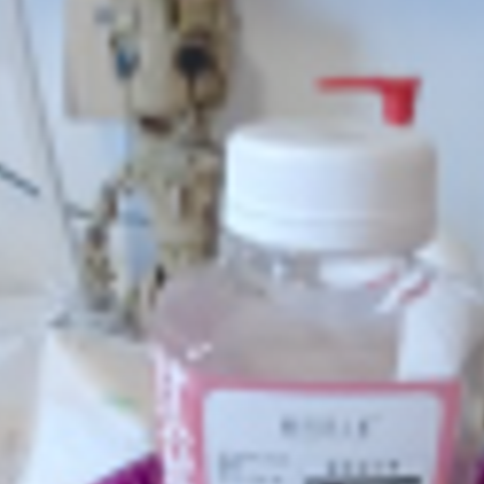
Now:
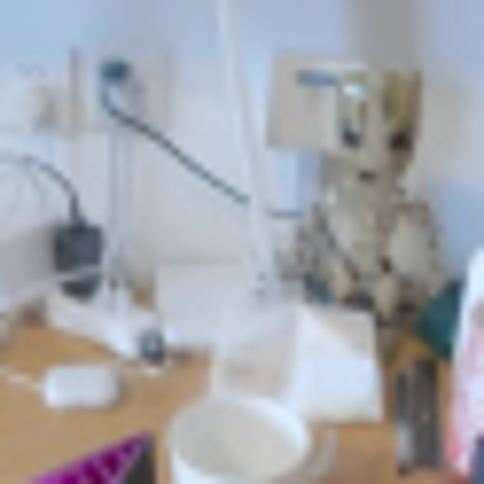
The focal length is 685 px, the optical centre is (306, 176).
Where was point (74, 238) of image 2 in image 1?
out of view
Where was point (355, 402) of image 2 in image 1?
out of view
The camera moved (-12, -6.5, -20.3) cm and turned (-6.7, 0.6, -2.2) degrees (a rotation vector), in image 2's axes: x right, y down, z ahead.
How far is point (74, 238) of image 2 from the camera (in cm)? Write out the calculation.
In image 1: out of view, so can't triangulate
Depth: about 58.0 cm
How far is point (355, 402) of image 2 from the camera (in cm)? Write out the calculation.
In image 1: out of view, so can't triangulate
Depth: about 47.8 cm
